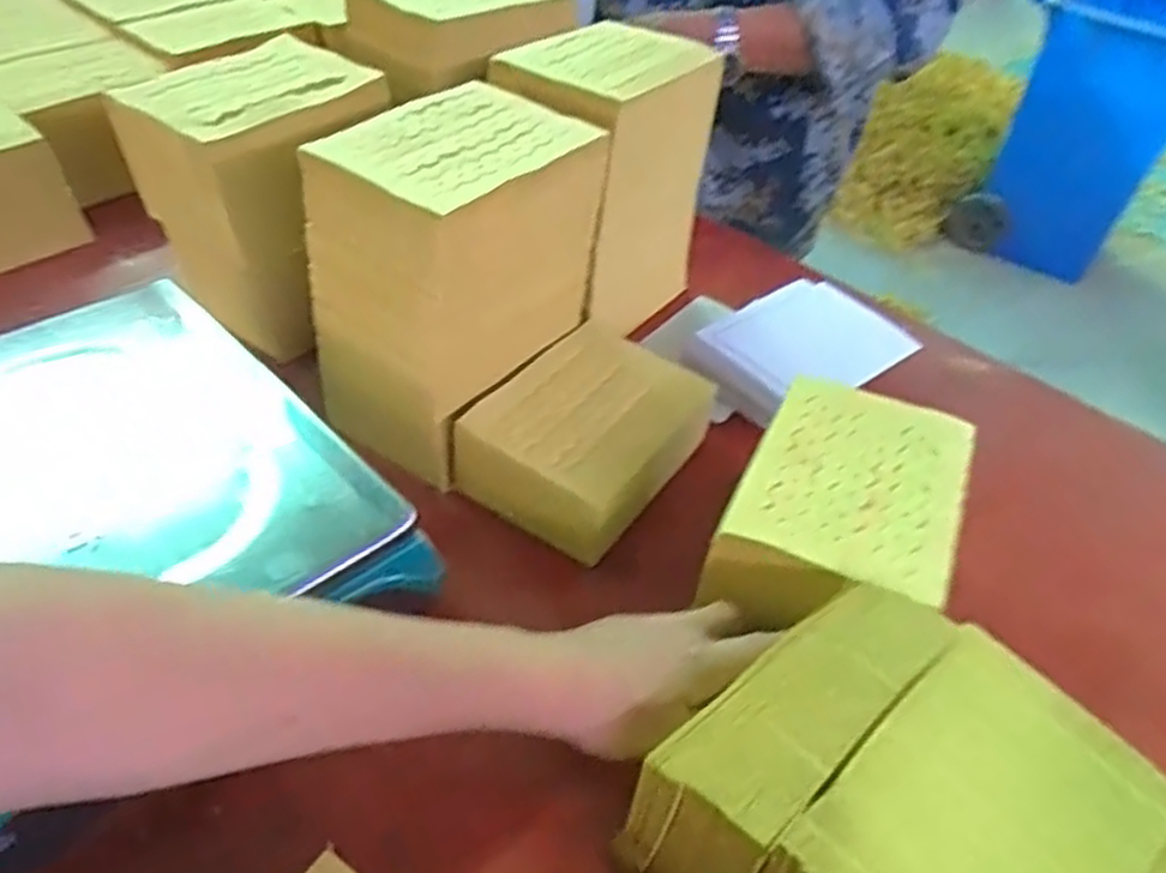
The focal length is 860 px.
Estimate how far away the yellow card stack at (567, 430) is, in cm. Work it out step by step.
Edges: (484, 397), (656, 496)
True span ≈ 14.2 cm
Apparent span = √((656 − 484)² + (496 − 397)²) = 198 px
Distance = focal length × true span ÷ apparent span = 860 × 14.2 ÷ 198 = 61.7 cm
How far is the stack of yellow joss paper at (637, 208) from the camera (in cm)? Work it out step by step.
Edges: (620, 22), (620, 332)
True span ≈ 26.1 cm
Apparent span = 332 − 22 = 310 px
Distance = focal length × true span ÷ apparent span = 860 × 26.1 ÷ 310 = 72.4 cm
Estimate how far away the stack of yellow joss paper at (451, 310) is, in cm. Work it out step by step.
Edges: (449, 89), (446, 490)
True span ≈ 28.4 cm
Apparent span = √((449 − 446)² + (490 − 89)²) = 401 px
Distance = focal length × true span ÷ apparent span = 860 × 28.4 ÷ 401 = 60.9 cm
